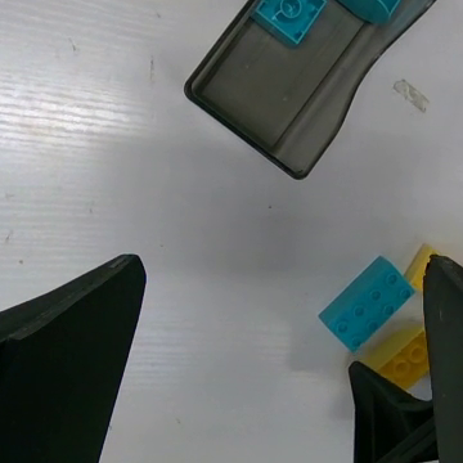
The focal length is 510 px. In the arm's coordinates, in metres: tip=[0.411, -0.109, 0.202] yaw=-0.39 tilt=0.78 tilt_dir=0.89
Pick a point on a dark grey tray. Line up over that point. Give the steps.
Dark grey tray: at (301, 91)
Where the gripper would land: (200, 197)
Gap right in the picture ≈ 0.067 m
Gap up in the picture ≈ 0.070 m
Picture right, in the arm's axes = (cos(yaw), sin(yaw)) = (cos(-0.39), sin(-0.39)) = (0.925, -0.380)
Picture up, in the arm's axes = (-sin(yaw), cos(yaw)) = (0.380, 0.925)
Move = gap right × picture right + gap up × picture up = 0.067 × (0.925, -0.380) + 0.070 × (0.380, 0.925) = (0.089, 0.039) m
New position = tip + move = (0.411, -0.109) + (0.089, 0.039) = (0.500, -0.070) m
Length of the move = √(0.089² + 0.039²) = 0.097 m
Already lined up (within 0.02 m)? 0.097 ≥ 0.02, so no
